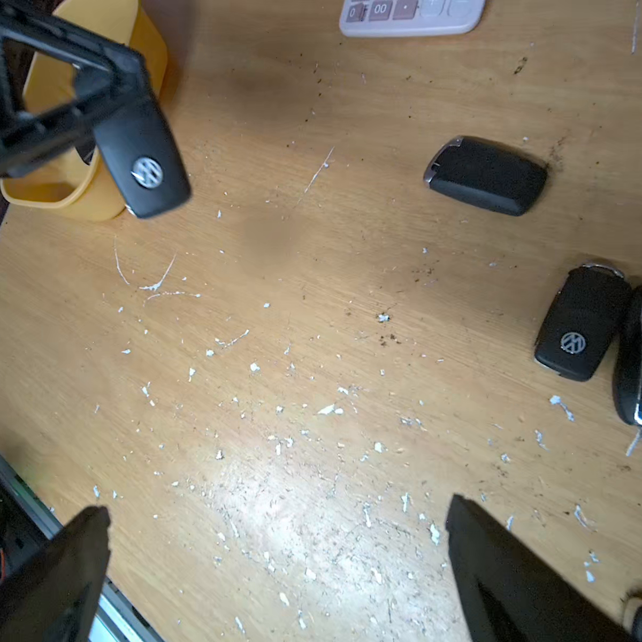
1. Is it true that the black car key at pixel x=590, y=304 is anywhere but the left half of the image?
yes
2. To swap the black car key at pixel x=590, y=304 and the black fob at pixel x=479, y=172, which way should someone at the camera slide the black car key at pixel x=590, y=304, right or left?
left
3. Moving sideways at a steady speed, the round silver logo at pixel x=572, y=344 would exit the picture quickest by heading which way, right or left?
right
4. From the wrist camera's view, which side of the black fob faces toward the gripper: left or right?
left
